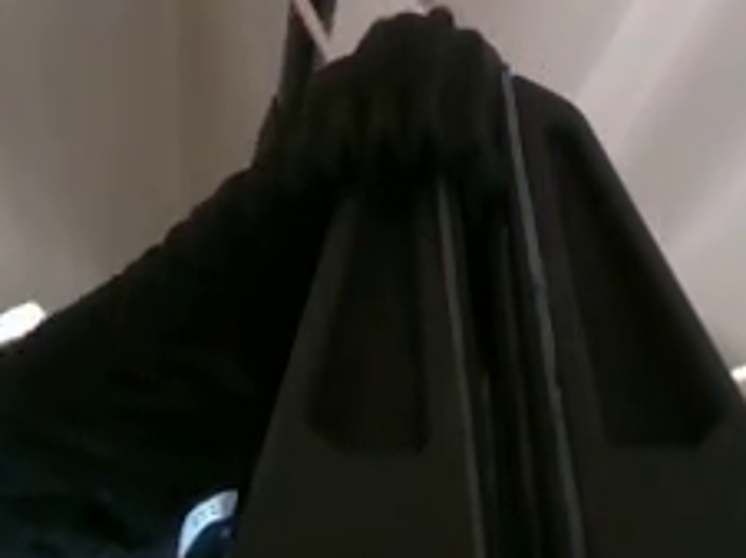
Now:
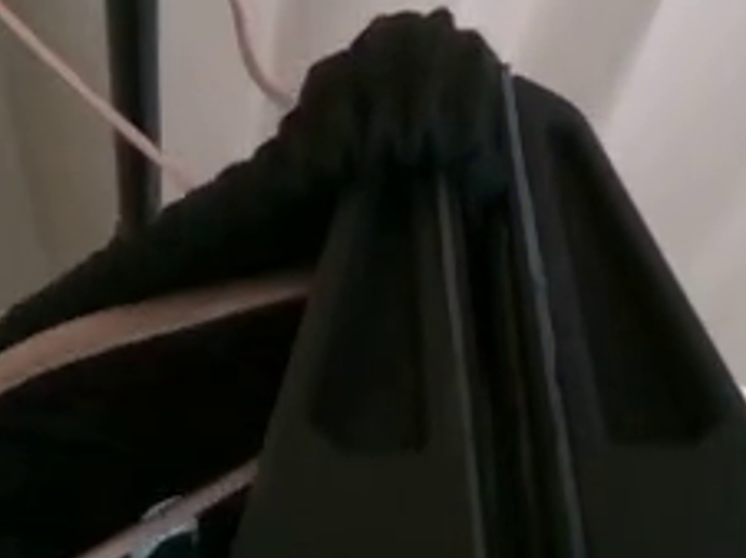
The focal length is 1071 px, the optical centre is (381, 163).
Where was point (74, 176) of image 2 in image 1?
[230, 54]
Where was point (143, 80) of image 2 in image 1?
out of view
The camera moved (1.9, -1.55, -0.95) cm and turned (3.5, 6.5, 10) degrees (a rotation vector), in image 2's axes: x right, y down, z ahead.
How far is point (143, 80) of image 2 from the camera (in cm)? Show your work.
Match in image 1: out of view, so can't triangulate
Depth by eye ≈ 43.1 cm
